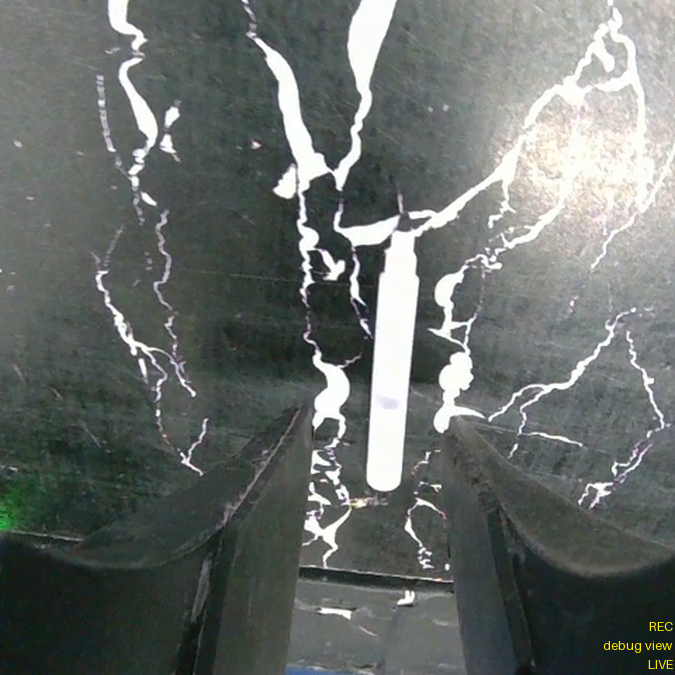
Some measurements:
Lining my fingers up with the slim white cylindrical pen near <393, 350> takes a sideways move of 5 millimeters right.
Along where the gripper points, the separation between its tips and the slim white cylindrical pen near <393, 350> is 17 millimeters.
